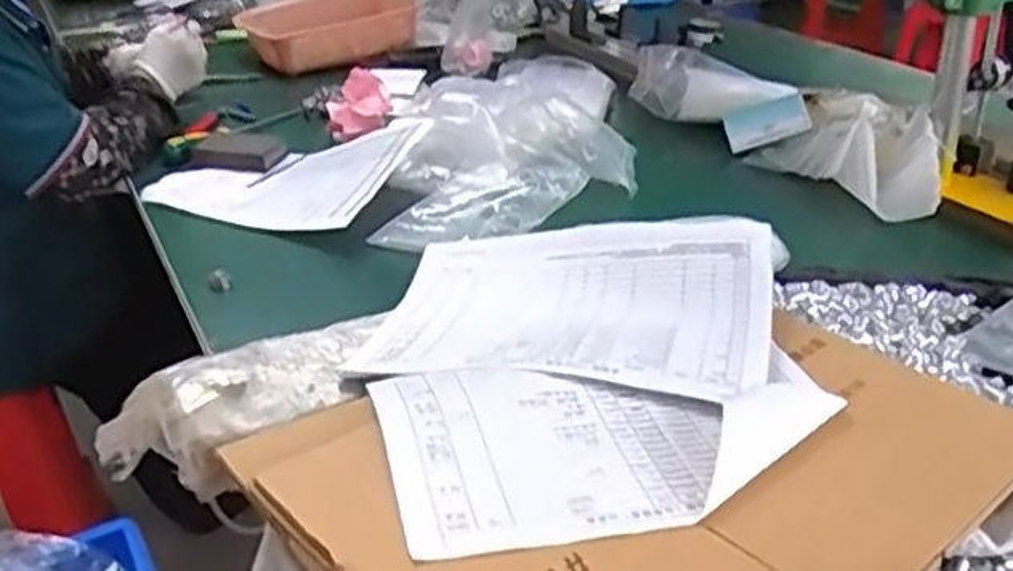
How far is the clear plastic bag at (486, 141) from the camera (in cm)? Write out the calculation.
Edge pixels: (366, 239), (636, 171)
Real size ≈ 30.7 cm
Apparent size = √((636 - 366)² + (239 - 171)²) = 278 px
Focal length ≈ 950 px
Distance from the camera = focal length × real size / apparent size = 950 × 30.7 / 278 = 104.9 cm
